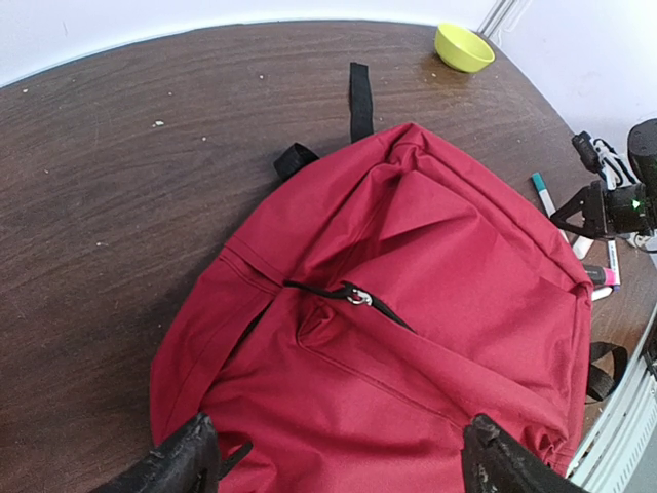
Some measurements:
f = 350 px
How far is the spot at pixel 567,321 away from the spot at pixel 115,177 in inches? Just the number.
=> 17.7
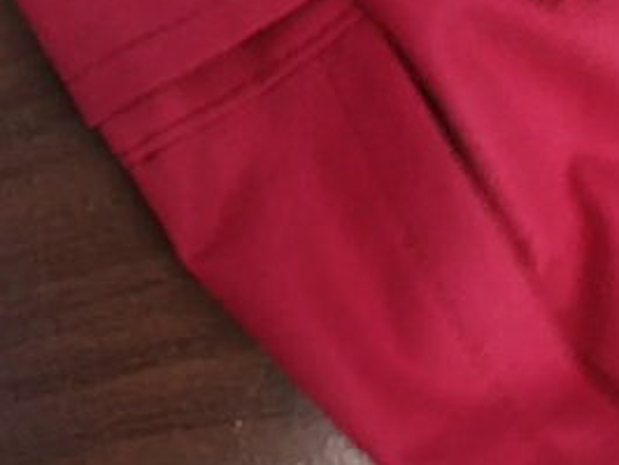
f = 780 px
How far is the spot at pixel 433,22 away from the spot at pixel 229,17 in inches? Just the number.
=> 1.5
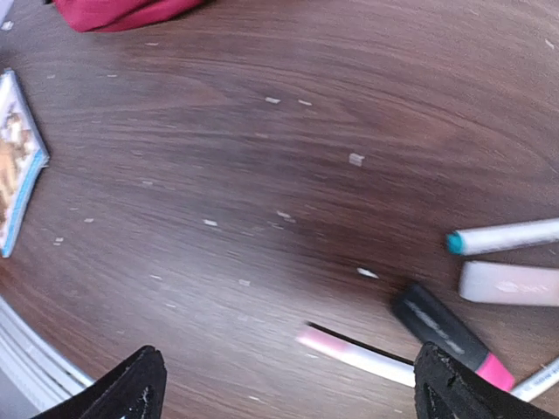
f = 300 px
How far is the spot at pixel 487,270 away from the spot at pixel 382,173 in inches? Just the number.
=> 3.5
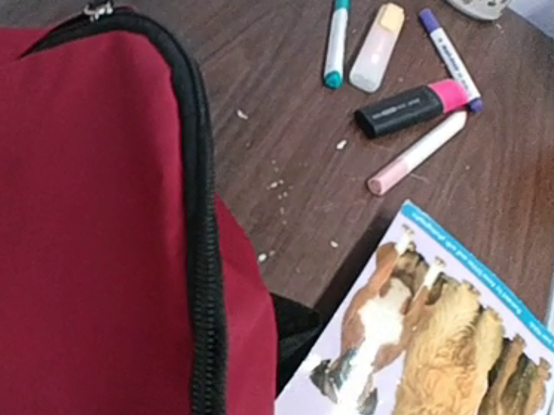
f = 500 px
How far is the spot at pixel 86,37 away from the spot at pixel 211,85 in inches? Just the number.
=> 5.0
